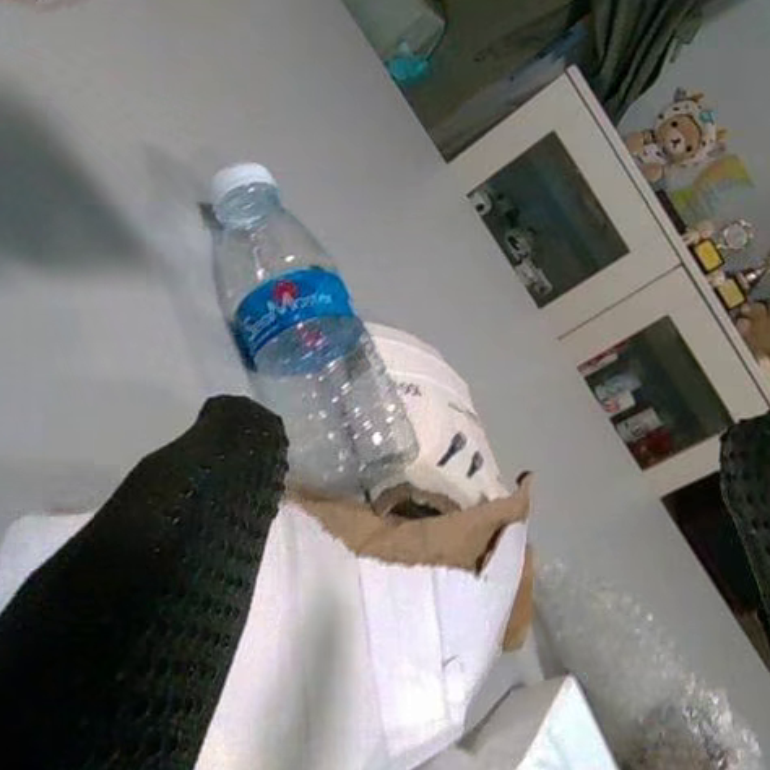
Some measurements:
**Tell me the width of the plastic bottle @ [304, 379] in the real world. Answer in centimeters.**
5 cm

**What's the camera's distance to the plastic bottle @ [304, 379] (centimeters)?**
27 cm

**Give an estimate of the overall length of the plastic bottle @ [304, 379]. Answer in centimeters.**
16 cm

